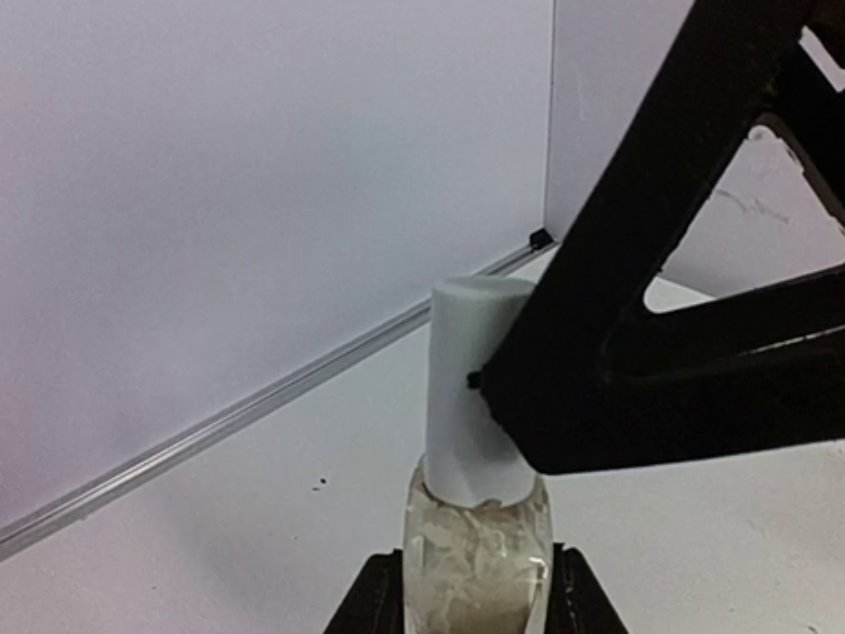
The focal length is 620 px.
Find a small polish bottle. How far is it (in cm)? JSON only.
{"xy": [478, 547], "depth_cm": 7.8}
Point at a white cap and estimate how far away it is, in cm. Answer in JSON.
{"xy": [472, 465], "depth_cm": 8.1}
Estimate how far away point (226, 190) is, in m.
0.472
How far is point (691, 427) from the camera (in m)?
0.063
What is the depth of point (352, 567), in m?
0.373
